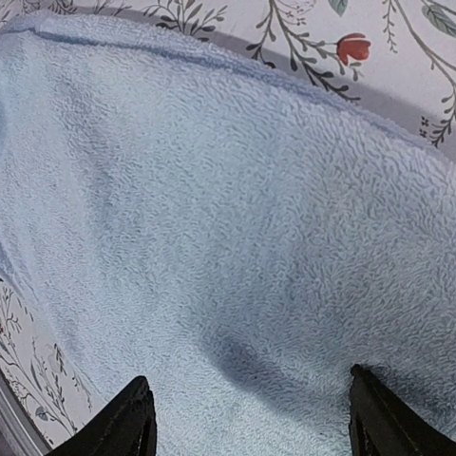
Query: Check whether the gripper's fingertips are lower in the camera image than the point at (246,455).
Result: No
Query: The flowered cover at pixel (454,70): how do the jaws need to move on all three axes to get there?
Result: Right 62 millimeters, then up 97 millimeters, then forward 28 millimeters
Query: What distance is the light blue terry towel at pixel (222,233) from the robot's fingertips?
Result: 52 millimeters
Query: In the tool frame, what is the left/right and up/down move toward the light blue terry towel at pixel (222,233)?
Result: Left 10 millimeters, then up 40 millimeters
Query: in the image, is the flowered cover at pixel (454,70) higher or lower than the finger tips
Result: Higher
